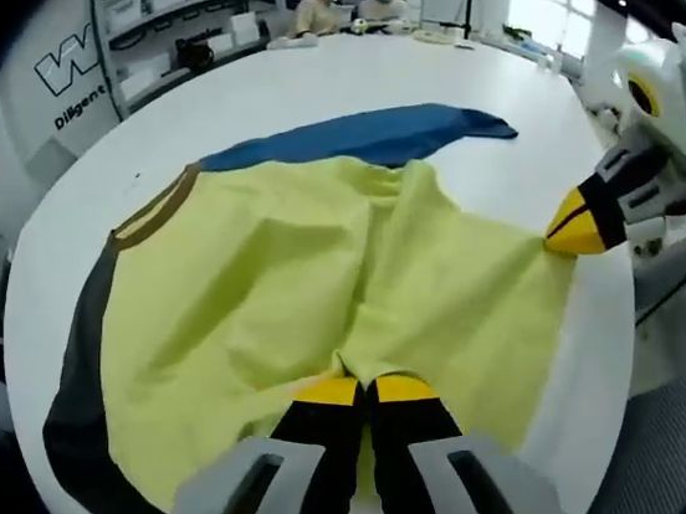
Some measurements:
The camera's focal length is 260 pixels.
please estimate depth for the point at (553, 76)
Options: 749mm | 1450mm
749mm
Camera distance of the point at (157, 311)?
Options: 592mm | 300mm | 152mm | 77mm
152mm
How much is the distance from the point at (553, 76) to the point at (301, 49)?
Options: 1200mm | 689mm
1200mm
Range to the point at (301, 49)?
Options: 1382mm | 728mm
728mm
farther from camera: the point at (542, 394) or the point at (334, 163)?
Options: the point at (334, 163) | the point at (542, 394)
the point at (334, 163)
How far would I have to move to get from the point at (334, 163) to the point at (270, 340) in a straight line?
Options: 581mm | 160mm | 378mm | 246mm
160mm
What's the depth of the point at (433, 469) in this frame?
Options: 77mm | 27mm | 131mm | 45mm
45mm
